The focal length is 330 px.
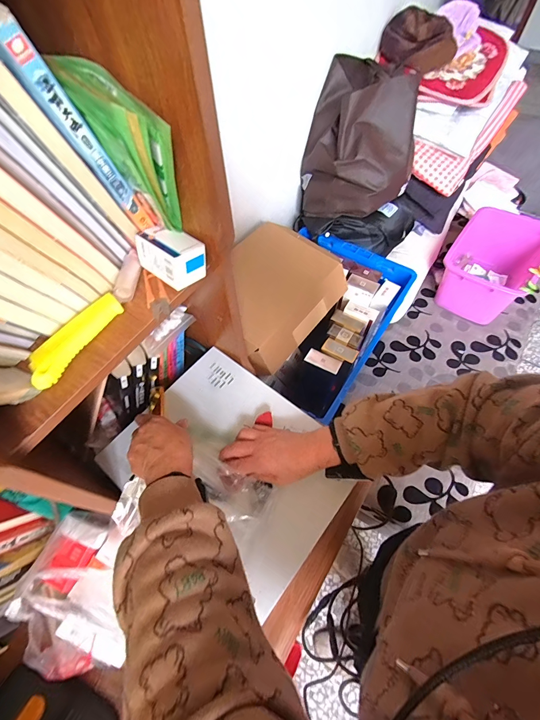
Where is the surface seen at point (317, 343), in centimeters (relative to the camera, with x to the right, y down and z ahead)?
(14.5, -4.9, 99.7)

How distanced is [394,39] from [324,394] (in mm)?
1201

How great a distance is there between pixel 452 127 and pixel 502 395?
1.162 meters

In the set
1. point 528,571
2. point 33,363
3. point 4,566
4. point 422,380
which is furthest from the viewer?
point 422,380

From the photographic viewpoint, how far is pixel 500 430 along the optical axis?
33.1 cm

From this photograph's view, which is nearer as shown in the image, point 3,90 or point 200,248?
point 3,90

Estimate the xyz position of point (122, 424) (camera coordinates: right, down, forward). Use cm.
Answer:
(-26.6, 11.7, 59.7)

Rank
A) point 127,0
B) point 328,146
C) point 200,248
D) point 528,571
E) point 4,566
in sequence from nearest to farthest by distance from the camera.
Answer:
point 528,571 < point 127,0 < point 200,248 < point 4,566 < point 328,146

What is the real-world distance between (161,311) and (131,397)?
0.239 metres

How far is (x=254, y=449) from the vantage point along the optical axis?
48.7 centimetres

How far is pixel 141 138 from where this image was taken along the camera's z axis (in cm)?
28.7

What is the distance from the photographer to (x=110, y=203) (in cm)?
36.3

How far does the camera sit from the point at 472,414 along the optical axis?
1.212ft

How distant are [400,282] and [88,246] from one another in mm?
854

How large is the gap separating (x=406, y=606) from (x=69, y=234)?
0.484m

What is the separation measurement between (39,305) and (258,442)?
322mm

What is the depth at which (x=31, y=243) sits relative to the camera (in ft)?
1.027

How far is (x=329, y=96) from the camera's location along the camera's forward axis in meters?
0.909

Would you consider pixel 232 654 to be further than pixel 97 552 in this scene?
No

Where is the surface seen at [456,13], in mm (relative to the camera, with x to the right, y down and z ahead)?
(579, -1077, 1028)

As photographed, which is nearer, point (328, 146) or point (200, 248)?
point (200, 248)

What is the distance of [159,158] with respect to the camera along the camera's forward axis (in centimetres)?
32.0

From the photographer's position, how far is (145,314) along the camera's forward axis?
39.9 centimetres
